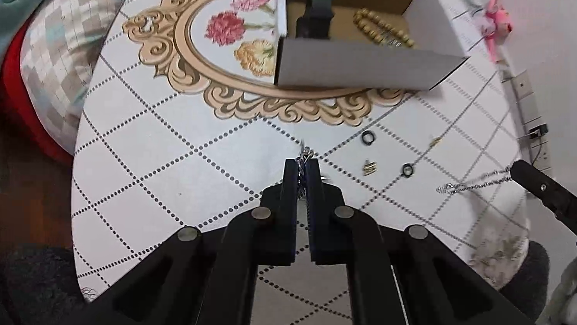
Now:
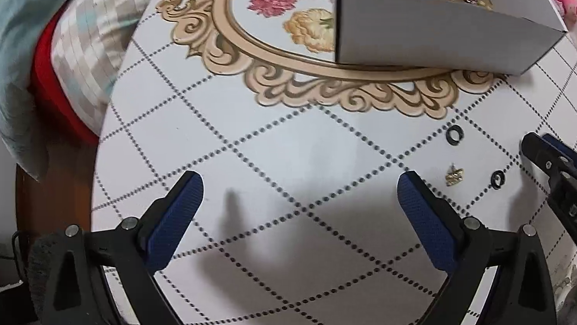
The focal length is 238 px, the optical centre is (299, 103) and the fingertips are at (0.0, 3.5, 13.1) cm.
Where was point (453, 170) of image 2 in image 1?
[368, 163]
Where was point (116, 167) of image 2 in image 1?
[95, 173]
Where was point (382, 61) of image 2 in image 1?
[312, 83]
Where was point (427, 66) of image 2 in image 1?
[346, 87]
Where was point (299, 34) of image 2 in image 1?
[247, 61]
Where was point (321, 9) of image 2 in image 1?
[264, 41]
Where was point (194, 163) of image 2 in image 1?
[167, 165]
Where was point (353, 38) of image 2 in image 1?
[289, 69]
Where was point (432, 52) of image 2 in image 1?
[349, 77]
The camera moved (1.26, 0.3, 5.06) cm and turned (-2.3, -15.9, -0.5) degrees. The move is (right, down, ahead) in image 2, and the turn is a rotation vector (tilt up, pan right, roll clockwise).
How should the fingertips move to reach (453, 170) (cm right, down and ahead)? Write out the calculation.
Same point in image 1: (368, 163)
Lens distortion: too large to triangulate
Estimated depth ≈ 12.9 cm
Right of the camera ≈ 10.2 cm
Down from the camera ≈ 4.5 cm
Offset = (right, down, depth) - fingertips = (10.2, 4.5, 12.9) - (0.0, 3.5, 13.1) = (10.2, 1.0, -0.2) cm
Would the fingertips close on that exact spot? no
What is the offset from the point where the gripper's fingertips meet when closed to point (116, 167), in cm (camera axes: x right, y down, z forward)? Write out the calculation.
Same point in image 1: (95, 173)
Lens distortion: too large to triangulate
Estimated depth ≈ 15.3 cm
Right of the camera ≈ -15.5 cm
Down from the camera ≈ 5.4 cm
Offset = (right, down, depth) - fingertips = (-15.5, 5.4, 15.3) - (0.0, 3.5, 13.1) = (-15.5, 1.9, 2.2) cm
Would the fingertips close on that exact spot? no
